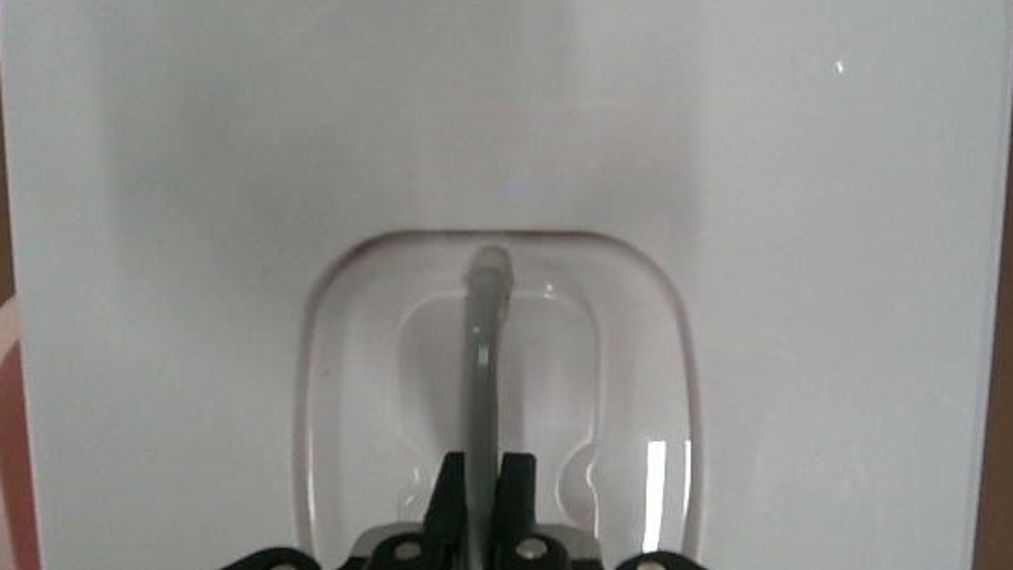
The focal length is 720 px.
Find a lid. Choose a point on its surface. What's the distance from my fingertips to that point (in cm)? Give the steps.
Where the fingertips would meet: pixel (487, 521), depth ≈ 16.4 cm
Lid: pixel (265, 148), depth ≈ 16.6 cm
Ahead = object depth − fingertip depth = 16.6 − 16.4 = 0.2 cm
Right of the fingertips ≈ -5.1 cm
Down from the fingertips ≈ -8.5 cm
Total distance = √(ahead² + right² + down²) = √(0.2² + (-5.1)² + (-8.5)²) = 9.9 cm
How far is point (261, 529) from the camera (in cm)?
18.0
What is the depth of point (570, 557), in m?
0.118
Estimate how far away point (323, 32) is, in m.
0.161
